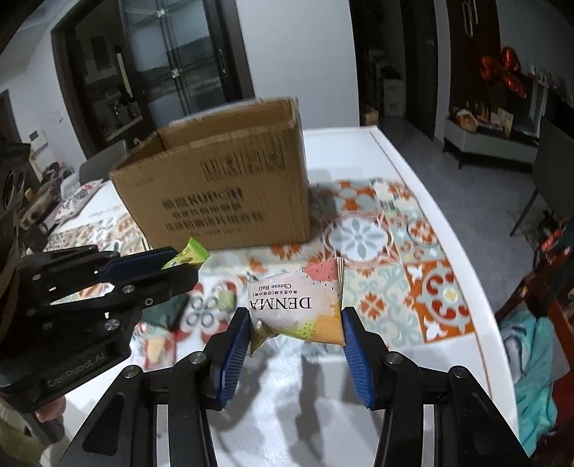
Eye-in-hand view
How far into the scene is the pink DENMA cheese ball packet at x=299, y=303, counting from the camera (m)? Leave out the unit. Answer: 0.109
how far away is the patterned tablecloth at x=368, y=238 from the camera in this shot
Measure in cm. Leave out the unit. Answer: 28.5
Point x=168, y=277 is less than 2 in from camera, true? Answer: No
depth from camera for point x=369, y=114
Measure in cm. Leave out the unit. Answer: 125.7
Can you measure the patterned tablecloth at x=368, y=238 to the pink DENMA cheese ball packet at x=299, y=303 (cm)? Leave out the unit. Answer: 20.3
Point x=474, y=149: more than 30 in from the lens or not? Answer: Yes
